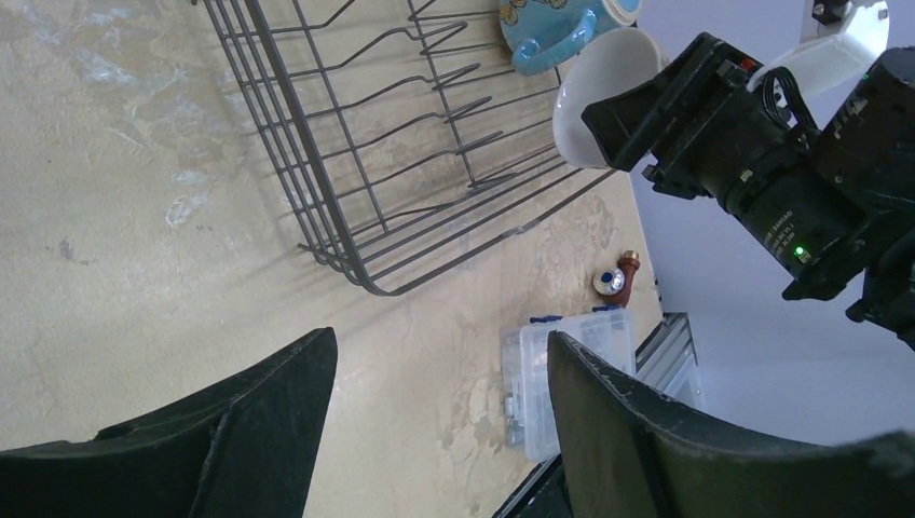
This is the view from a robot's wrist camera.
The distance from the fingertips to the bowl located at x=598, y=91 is 0.310 m.
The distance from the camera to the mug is 0.448 m.
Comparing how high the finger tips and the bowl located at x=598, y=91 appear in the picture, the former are lower.
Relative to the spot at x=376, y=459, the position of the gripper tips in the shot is higher.
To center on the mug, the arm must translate right.
